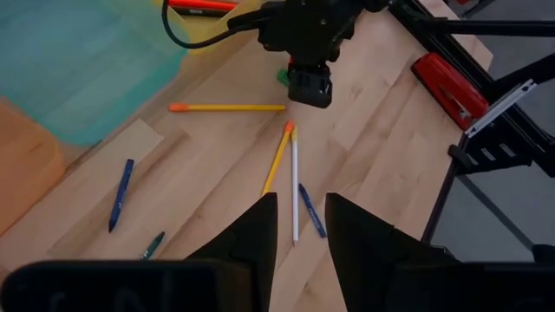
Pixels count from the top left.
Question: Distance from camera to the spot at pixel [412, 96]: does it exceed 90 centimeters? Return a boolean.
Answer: false

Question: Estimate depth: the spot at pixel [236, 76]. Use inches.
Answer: I'd estimate 17.1 inches.

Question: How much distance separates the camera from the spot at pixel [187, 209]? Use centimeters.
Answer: Roughly 36.2 centimeters from the viewpoint.

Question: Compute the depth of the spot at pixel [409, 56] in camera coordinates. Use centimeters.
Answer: The spot at pixel [409, 56] sits about 60.9 centimeters away.

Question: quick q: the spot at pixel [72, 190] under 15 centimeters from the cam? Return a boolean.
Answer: false

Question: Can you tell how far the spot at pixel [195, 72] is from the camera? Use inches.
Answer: I'd estimate 16.2 inches.

